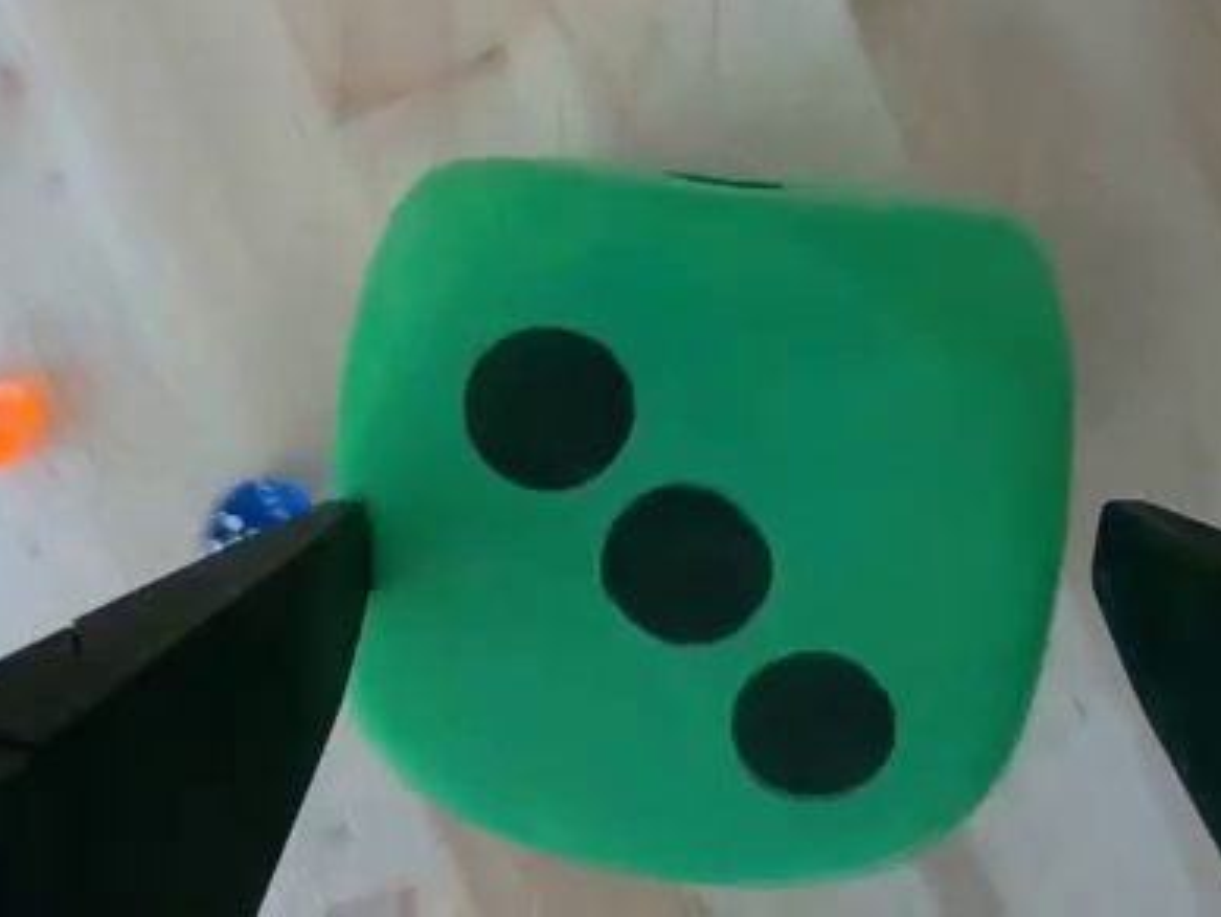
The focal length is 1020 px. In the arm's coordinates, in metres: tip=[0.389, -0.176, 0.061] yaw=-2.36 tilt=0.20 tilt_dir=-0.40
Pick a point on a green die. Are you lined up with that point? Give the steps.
Green die: at (701, 526)
Going straight down, the gripper lands at: (740, 538)
Gap right in the picture ~ -0.004 m
Gap up in the picture ~ 0.004 m
Picture right, in the arm's axes = (cos(yaw), sin(yaw)) = (cos(-2.36), sin(-2.36)) = (-0.710, -0.704)
Picture up, in the arm's axes = (-sin(yaw), cos(yaw)) = (0.704, -0.710)
Move = gap right * picture right + gap up * picture up = -0.004 * (-0.710, -0.704) + 0.004 * (0.704, -0.710) = (0.006, 0.000) m
Target = tip + move = (0.389, -0.176) + (0.006, 0.000) = (0.395, -0.176) m
Distance to move = sqrt(0.006**2 + 0.000**2) = 0.006 m
Lined up (within 0.02 m)? 0.006 < 0.02, so yes
